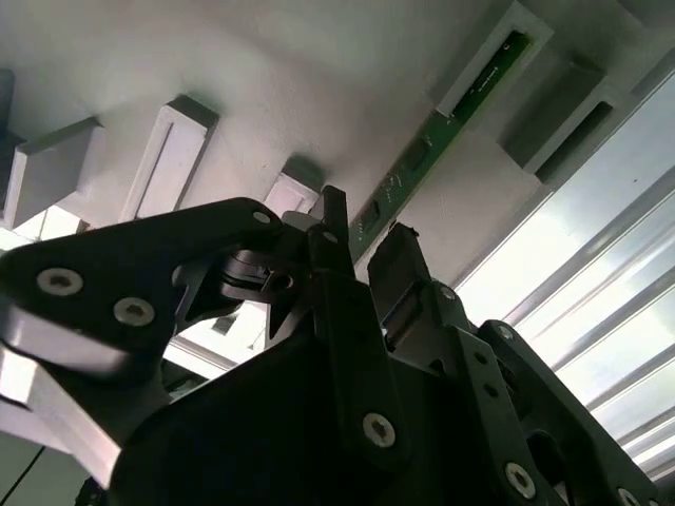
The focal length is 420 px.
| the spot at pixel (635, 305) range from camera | 19.9 centimeters |
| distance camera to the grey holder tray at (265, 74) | 14.9 centimeters |
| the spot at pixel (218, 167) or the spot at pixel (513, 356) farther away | the spot at pixel (218, 167) |
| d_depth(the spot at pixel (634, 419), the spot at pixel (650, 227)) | 6.1 centimeters |
